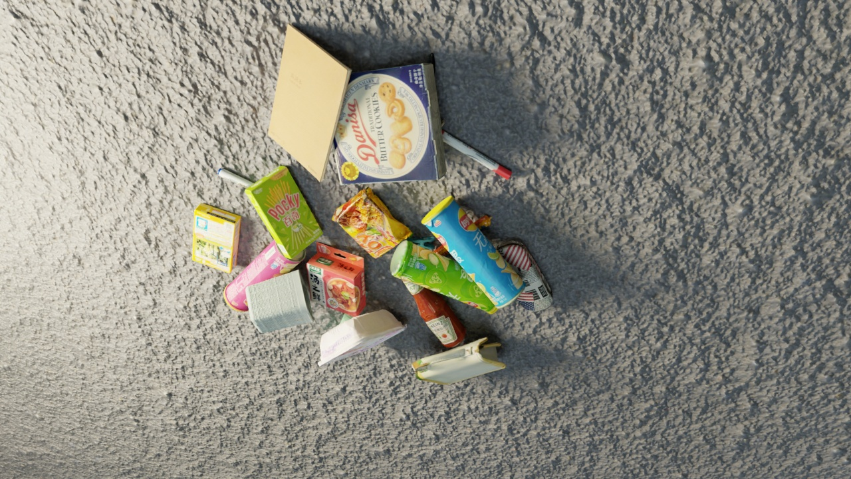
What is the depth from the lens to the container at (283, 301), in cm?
121.6
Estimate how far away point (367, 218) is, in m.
1.126
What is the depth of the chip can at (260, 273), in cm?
125.5
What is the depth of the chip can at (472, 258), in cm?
108.5
